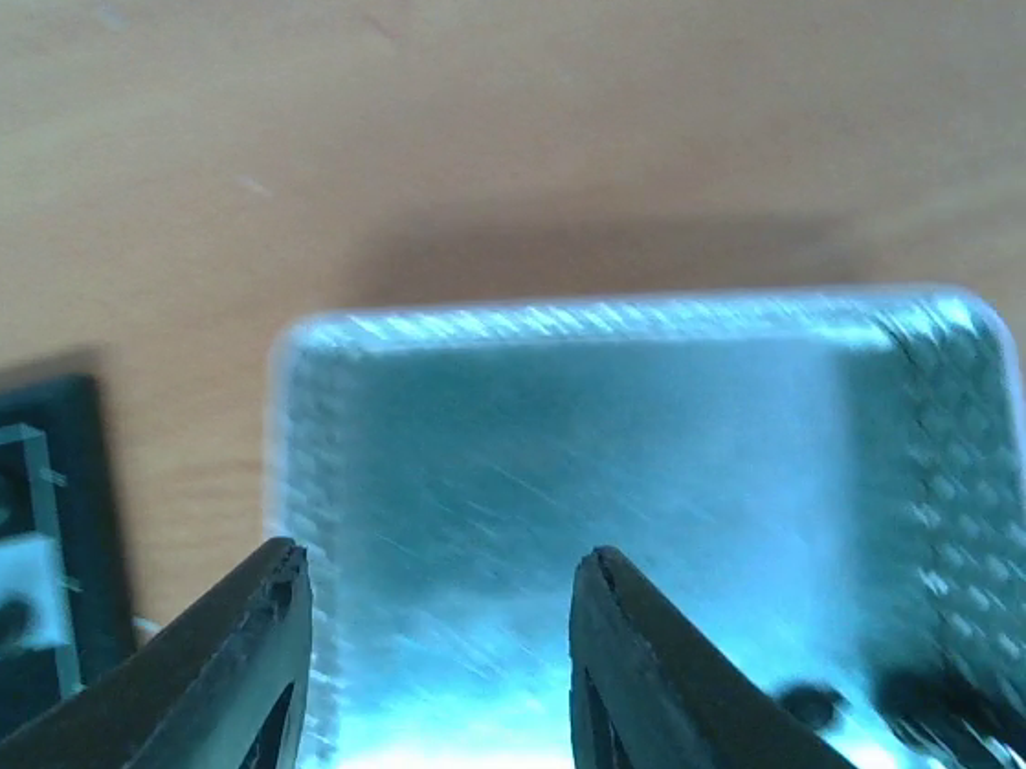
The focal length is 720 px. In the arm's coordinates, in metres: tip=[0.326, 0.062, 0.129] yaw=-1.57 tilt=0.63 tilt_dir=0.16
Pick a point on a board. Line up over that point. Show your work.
Board: pixel (32, 557)
Where the gripper would land: (497, 492)
Error right in the picture ~ -0.139 m
Error up in the picture ~ -0.019 m
Picture right, in the arm's axes = (cos(yaw), sin(yaw)) = (cos(-1.57), sin(-1.57)) = (0.001, -1.000)
Picture up, in the arm's axes = (-sin(yaw), cos(yaw)) = (1.000, 0.001)
Move = error right * picture right + error up * picture up = -0.139 * (0.001, -1.000) + (-0.019) * (1.000, 0.001) = (-0.019, 0.139) m
Target = tip + move = (0.326, 0.062) + (-0.019, 0.139) = (0.307, 0.201) m
Length of the move = sqrt((-0.019)**2 + 0.139**2) = 0.140 m
Lined up before the move (within 0.02 m)? 0.140 >= 0.02, so no
